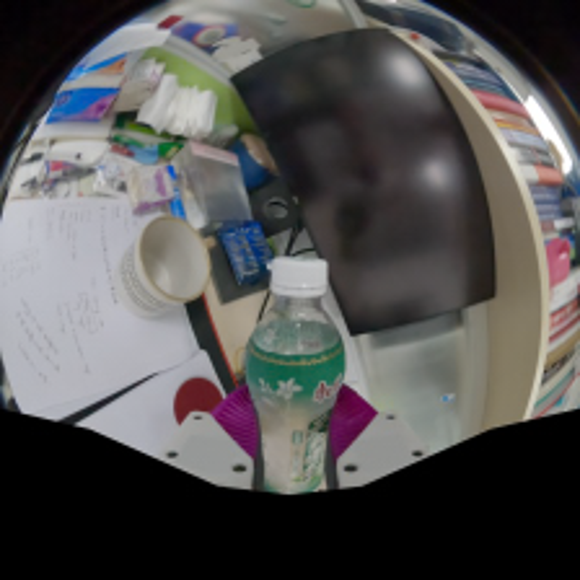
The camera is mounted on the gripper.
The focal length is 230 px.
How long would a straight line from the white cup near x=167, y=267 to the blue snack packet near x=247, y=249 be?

It comes to 167 mm.

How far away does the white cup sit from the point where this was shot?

Roughly 251 mm from the viewpoint.

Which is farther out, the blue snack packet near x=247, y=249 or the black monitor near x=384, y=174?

It would be the blue snack packet.

